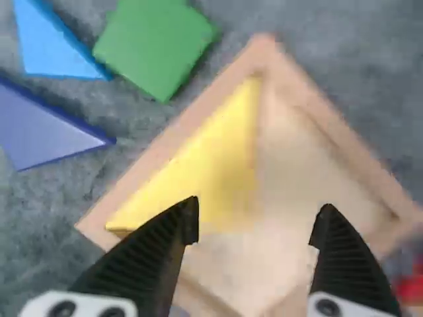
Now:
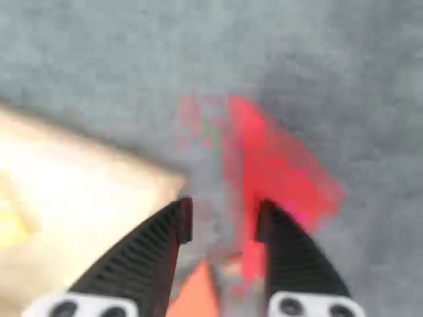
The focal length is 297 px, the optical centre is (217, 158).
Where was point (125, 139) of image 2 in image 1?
[407, 163]
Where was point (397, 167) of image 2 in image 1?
out of view
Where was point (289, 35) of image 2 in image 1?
out of view
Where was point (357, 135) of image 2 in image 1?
out of view
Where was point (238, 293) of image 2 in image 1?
out of view
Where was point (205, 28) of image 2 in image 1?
out of view
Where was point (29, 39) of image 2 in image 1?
[384, 33]
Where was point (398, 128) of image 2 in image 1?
out of view
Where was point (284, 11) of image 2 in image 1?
out of view
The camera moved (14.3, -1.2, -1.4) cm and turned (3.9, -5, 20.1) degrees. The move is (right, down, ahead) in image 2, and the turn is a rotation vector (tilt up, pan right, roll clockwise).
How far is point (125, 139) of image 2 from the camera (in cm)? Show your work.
Match in image 1: (407, 163)
Lens distortion: small
With the camera's turn undone = (407, 163) rotated by (-3.9, 5, -20.1) degrees = (437, 110)
Disparity in x = 437 - 125 = 312 px
Pixels from centre = 437 - 217 = 220 px
Depth = (focal length · move right - pixels from centre · move ahead) / disparity = (297 · 14.3 - 220 · (-1.4)) / 312 = (4247.1 - (-308)) / 312 = 4555.1 / 312 = 14.6 cm
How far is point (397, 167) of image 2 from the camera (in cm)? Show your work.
Match in image 1: out of view, so can't triangulate
Depth by eye ≈ 15.4 cm
